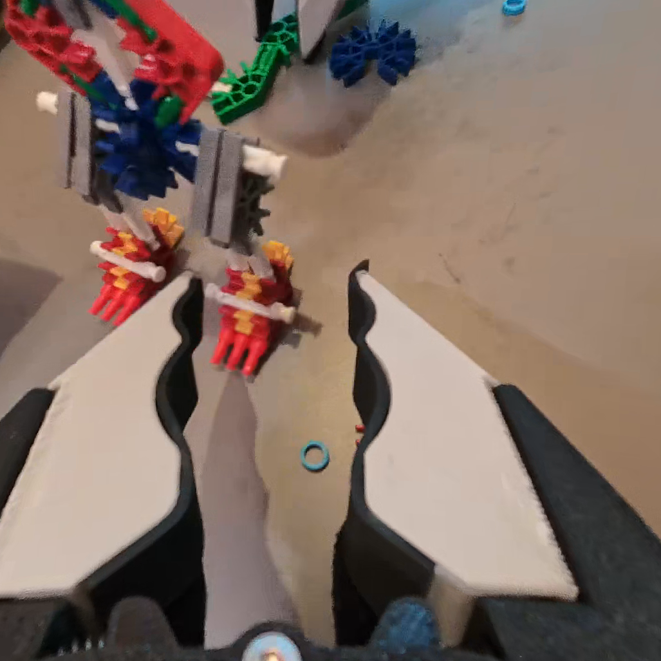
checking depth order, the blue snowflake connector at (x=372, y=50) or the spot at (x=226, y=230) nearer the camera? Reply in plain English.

Of the blue snowflake connector at (x=372, y=50) and the spot at (x=226, y=230), the shallower in depth is the spot at (x=226, y=230).

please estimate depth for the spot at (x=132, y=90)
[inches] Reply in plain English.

The range from the camera to the spot at (x=132, y=90) is 4.8 inches.

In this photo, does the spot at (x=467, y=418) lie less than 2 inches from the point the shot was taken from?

No.

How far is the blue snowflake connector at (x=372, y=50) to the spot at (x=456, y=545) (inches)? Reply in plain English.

The distance from the blue snowflake connector at (x=372, y=50) to the spot at (x=456, y=545) is 8.9 inches.

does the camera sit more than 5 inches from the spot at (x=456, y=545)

No.

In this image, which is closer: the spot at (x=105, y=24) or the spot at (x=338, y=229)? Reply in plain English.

Of the spot at (x=105, y=24) and the spot at (x=338, y=229), the one in front from the camera's view is the spot at (x=105, y=24).

